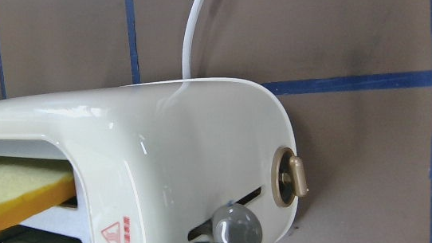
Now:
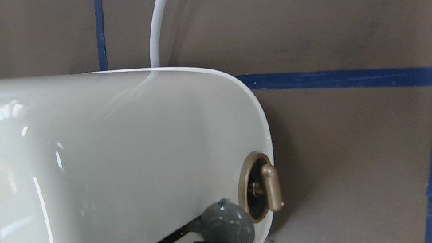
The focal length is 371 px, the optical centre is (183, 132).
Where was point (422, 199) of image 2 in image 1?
[426, 182]
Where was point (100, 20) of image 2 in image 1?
[132, 39]
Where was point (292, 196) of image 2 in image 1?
[313, 185]
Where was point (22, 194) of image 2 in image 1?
[116, 177]
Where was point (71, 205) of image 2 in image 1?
[156, 182]
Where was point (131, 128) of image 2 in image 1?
[191, 125]
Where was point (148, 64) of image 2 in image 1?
[180, 77]
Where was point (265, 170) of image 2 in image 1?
[292, 160]
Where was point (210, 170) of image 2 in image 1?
[250, 160]
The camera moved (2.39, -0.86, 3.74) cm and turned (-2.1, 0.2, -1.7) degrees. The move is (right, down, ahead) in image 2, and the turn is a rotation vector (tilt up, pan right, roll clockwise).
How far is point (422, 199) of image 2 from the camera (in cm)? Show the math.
Same point in image 1: (426, 182)
Lens distortion: small
Without the rotation = (426, 182) rotated by (2.1, -0.2, 1.7) degrees = (422, 175)
Shift in y = 175 - 199 = -24 px
Pixels from centre = 175 - 132 = 43 px
Depth = (focal length · move down - pixels from centre · move ahead) / shift = (371 · (-0.86) - 43 · 3.74) / (-24) = (-319.06 - 160.82) / (-24) = -479.88 / (-24) = 20.0 cm
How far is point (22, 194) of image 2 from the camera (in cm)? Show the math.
Same point in image 1: (116, 177)
Lens distortion: small
Without the rotation = (116, 177) rotated by (2.1, -0.2, 1.7) degrees = (114, 161)
Shift in x = 114 - 22 = 92 px
Pixels from centre = 114 - 183 = -69 px
Depth = (focal length · move right - pixels from centre · move ahead) / shift = (371 · 2.39 - (-69) · 3.74) / 92 = (886.69 - (-258.06)) / 92 = 1144.75 / 92 = 12.4 cm
